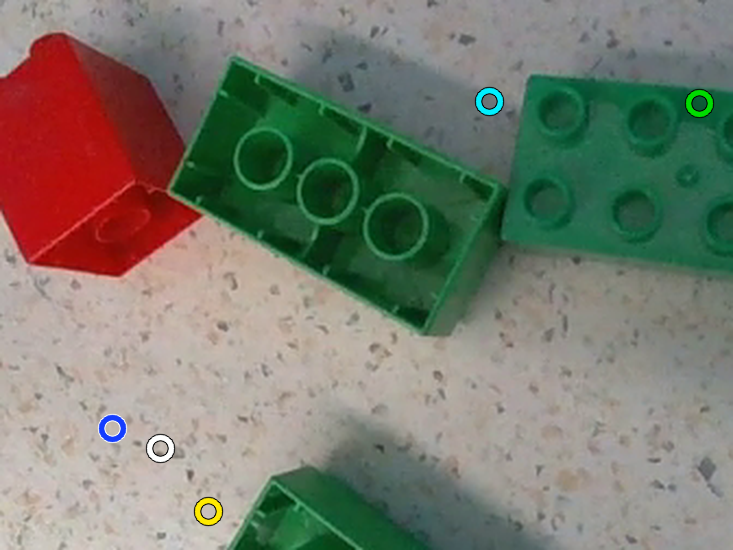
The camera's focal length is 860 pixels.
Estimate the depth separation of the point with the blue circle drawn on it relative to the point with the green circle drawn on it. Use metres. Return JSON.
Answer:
{"value_m": 0.058}
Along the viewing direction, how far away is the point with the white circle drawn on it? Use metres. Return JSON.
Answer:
{"value_m": 0.202}
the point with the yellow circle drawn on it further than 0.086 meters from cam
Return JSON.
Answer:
{"value": true}
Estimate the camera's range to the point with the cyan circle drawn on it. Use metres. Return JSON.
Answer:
{"value_m": 0.182}
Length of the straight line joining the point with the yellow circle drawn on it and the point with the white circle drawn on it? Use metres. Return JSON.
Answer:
{"value_m": 0.019}
